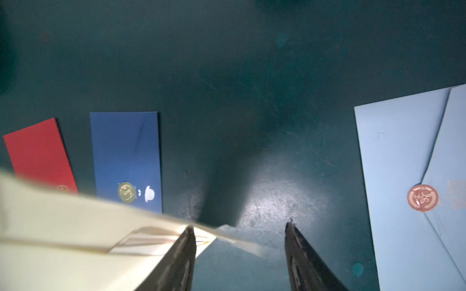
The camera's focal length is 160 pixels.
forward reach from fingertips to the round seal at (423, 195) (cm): 8.1
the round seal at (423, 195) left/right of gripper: right
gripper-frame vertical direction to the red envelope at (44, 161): down
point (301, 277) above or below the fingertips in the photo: below
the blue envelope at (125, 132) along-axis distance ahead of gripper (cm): 15.7
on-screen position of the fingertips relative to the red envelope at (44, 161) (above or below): below
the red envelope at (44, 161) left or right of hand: left
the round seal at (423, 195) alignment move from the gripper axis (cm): 21.2 right / 4.7 down
